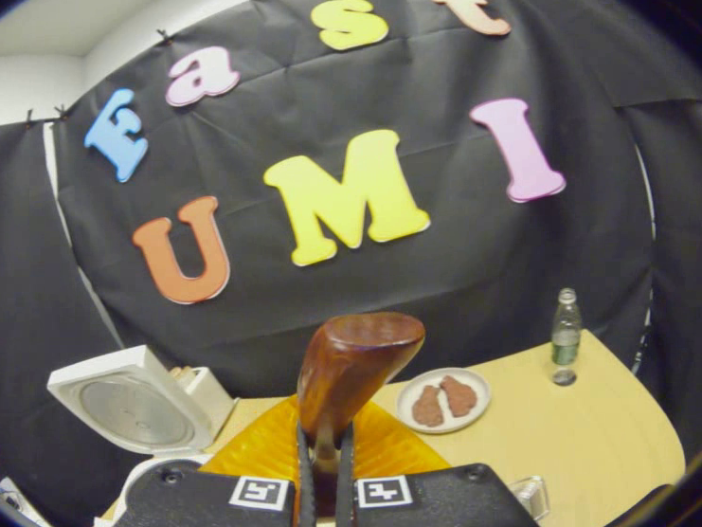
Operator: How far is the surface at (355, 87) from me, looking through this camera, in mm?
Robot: About 707 millimeters.
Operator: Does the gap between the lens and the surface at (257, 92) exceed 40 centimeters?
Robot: Yes.
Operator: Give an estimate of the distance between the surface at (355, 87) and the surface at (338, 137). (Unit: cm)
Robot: About 18.3 centimeters.
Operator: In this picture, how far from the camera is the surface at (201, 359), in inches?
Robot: About 32.4 inches.
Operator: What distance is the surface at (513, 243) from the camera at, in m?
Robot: About 0.712 meters.
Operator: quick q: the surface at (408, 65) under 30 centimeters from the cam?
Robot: No.
